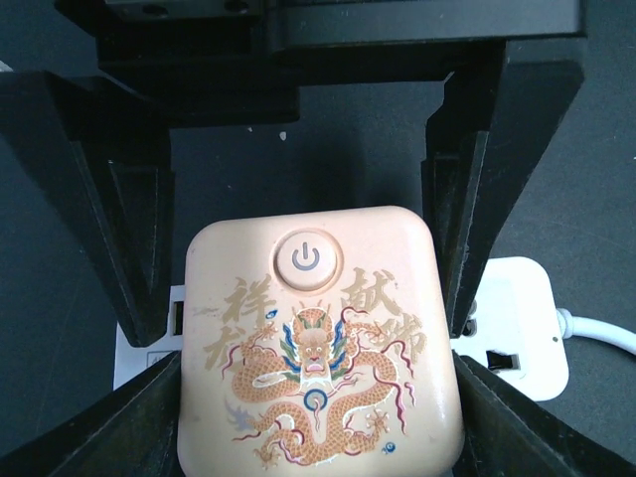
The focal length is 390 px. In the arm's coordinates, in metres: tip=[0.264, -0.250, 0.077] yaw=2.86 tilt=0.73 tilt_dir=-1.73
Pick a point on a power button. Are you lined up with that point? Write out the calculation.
Power button: at (305, 257)
Going straight down, the gripper lands at: (321, 376)
Offset right in the image ≈ -0.001 m
Offset up in the image ≈ 0.026 m
Image right, in the arm's axes = (cos(yaw), sin(yaw)) = (cos(2.86), sin(2.86)) = (-0.961, 0.278)
Image up, in the arm's axes = (-sin(yaw), cos(yaw)) = (-0.278, -0.961)
Move = offset right × image right + offset up × image up = -0.001 × (-0.961, 0.278) + 0.026 × (-0.278, -0.961) = (-0.006, -0.025) m
New position = tip + move = (0.264, -0.250) + (-0.006, -0.025) = (0.258, -0.275) m
Length of the move = √((-0.006)² + (-0.025)²) = 0.026 m
Lined up (within 0.02 m)? 0.026 ≥ 0.02, so no
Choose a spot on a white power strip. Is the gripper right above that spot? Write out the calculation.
White power strip: at (518, 330)
Going straight down, the gripper lands at: (321, 376)
Offset right in the image ≈ 0.063 m
Offset up in the image ≈ 0.013 m
Image right, in the arm's axes = (cos(yaw), sin(yaw)) = (cos(2.86), sin(2.86)) = (-0.961, 0.278)
Image up, in the arm's axes = (-sin(yaw), cos(yaw)) = (-0.278, -0.961)
Move = offset right × image right + offset up × image up = 0.063 × (-0.961, 0.278) + 0.013 × (-0.278, -0.961) = (-0.064, 0.005) m
New position = tip + move = (0.264, -0.250) + (-0.064, 0.005) = (0.200, -0.245) m
Length of the move = √((-0.064)² + 0.005²) = 0.064 m
Lined up (within 0.02 m)? 0.064 ≥ 0.02, so no
